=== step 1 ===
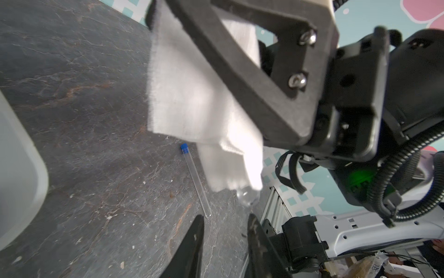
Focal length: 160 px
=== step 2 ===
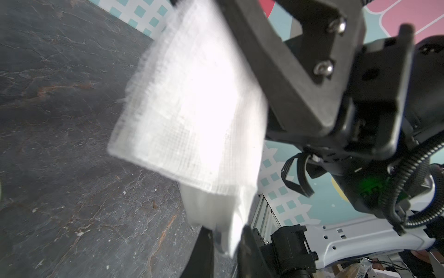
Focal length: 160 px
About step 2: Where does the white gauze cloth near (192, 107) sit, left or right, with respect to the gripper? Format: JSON {"answer": "left"}
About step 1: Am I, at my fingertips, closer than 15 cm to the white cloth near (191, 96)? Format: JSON {"answer": true}
